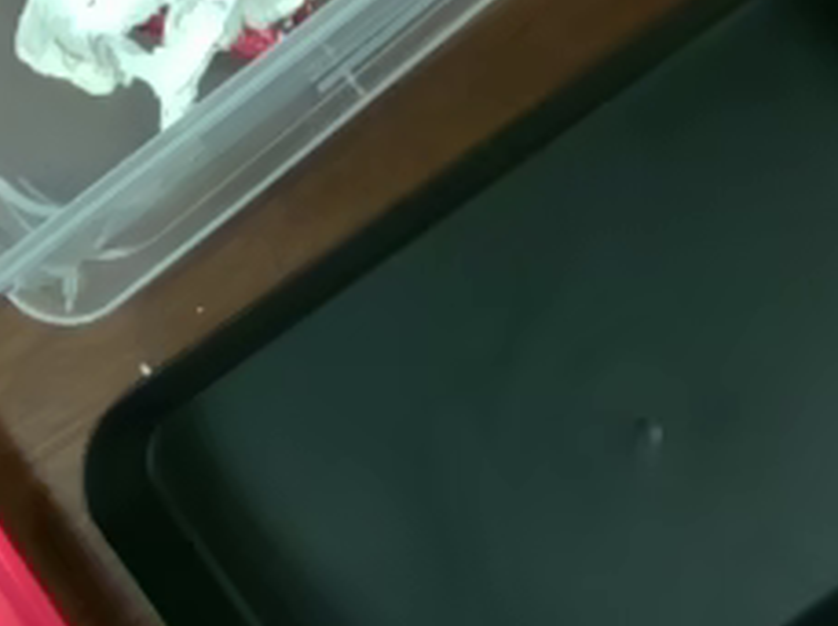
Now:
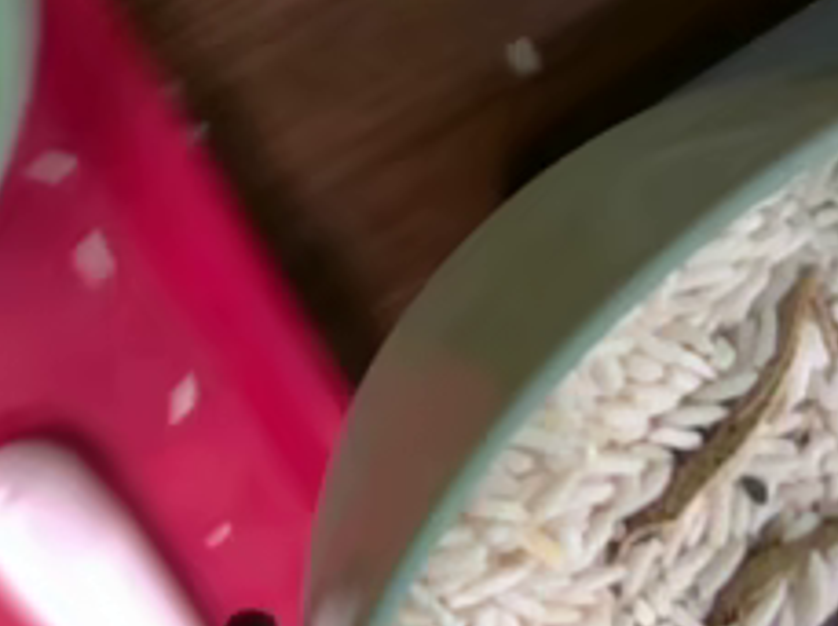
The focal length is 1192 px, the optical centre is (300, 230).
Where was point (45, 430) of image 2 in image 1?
out of view
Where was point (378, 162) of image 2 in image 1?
[68, 439]
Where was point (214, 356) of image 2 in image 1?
out of view
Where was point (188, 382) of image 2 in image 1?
out of view
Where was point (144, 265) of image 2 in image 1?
out of view
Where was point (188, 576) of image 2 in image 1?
out of view
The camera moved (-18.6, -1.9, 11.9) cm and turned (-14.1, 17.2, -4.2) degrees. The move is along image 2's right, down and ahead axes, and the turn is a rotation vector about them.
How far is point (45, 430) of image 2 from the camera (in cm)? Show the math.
In image 1: out of view, so can't triangulate
Depth ~ 19.5 cm
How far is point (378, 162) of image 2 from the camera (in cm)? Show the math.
In image 1: (68, 439)
Lens distortion: small
With the camera's turn undone = (68, 439) rotated by (14.1, -17.2, 4.2) degrees = (-341, 115)
Parallax in x = -341 - 378 = -719 px
Pixels from centre = -341 - 300 = -641 px
Depth = (focal length * move right - pixels from centre * move ahead) / parallax = (1192 * (-18.6) - (-641) * 11.9) / (-719) = (-22171.2 - (-7627.9)) / (-719) = -14543.3 / (-719) = 20.2 cm
